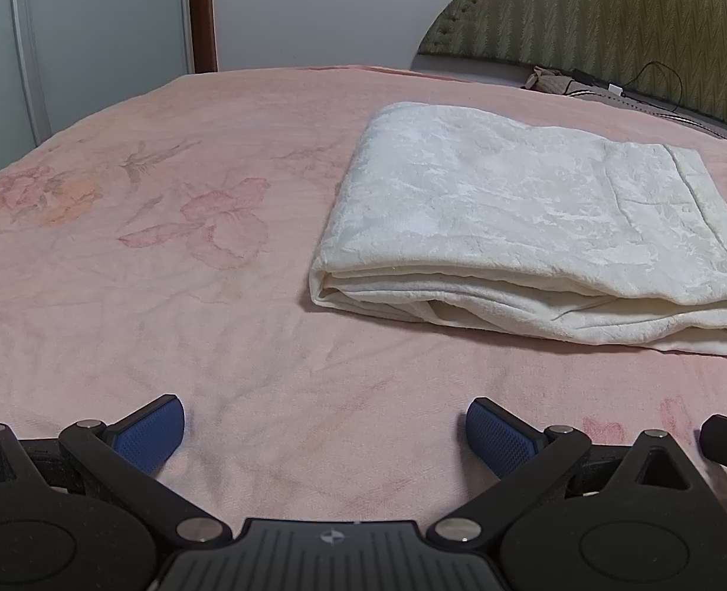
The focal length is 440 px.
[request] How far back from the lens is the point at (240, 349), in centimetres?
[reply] About 17.9 centimetres.
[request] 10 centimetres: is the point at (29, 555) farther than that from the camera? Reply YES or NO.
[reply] NO.
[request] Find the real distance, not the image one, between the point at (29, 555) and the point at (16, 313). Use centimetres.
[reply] About 19.1 centimetres.
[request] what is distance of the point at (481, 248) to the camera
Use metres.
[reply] About 0.181 metres.
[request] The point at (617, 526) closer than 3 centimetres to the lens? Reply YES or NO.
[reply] NO.
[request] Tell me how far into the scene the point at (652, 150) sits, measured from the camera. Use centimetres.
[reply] About 29.9 centimetres.
